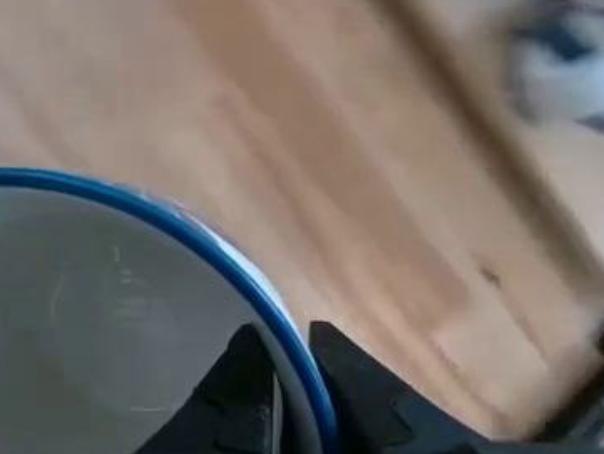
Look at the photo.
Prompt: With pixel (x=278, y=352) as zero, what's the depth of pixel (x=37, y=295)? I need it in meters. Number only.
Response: 0.046

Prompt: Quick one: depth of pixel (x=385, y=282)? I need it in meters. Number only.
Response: 0.291

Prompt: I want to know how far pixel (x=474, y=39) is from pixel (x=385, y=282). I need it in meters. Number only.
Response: 0.122

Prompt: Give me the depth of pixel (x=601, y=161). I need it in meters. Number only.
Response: 0.276

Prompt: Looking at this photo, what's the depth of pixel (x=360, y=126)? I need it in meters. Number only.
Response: 0.285

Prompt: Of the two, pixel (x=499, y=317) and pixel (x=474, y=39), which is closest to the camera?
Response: pixel (x=474, y=39)

